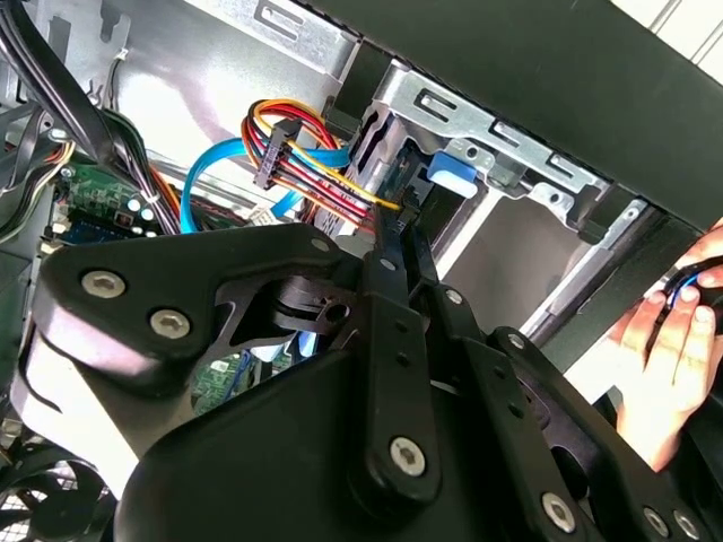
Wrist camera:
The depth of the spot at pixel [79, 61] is 8.2 inches.
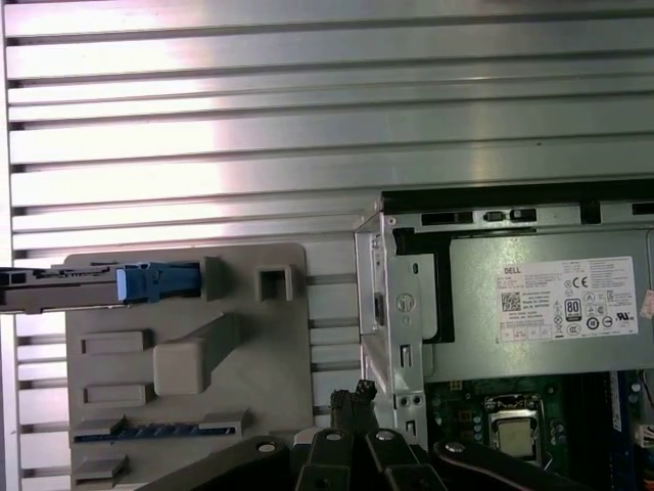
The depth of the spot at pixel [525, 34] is 15.0 inches.
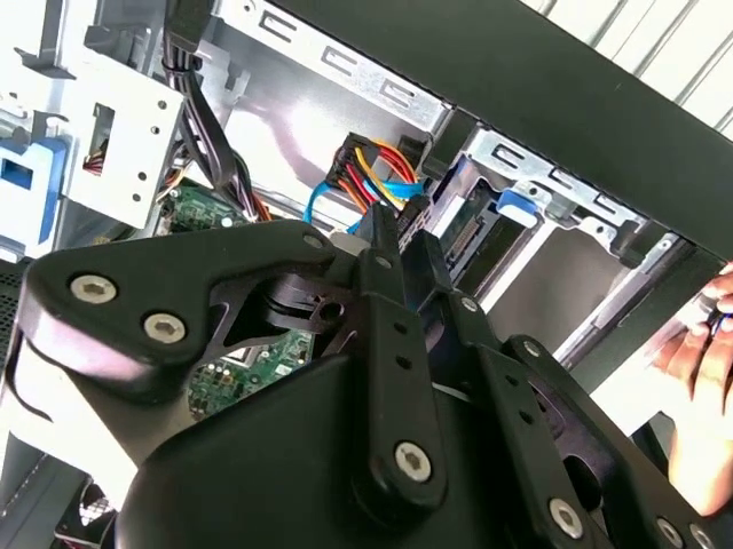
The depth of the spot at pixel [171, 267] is 3.2 inches.
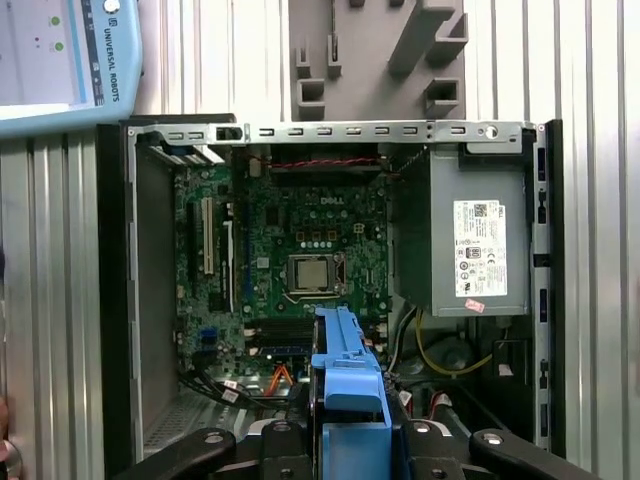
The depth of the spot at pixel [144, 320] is 14.0 inches.
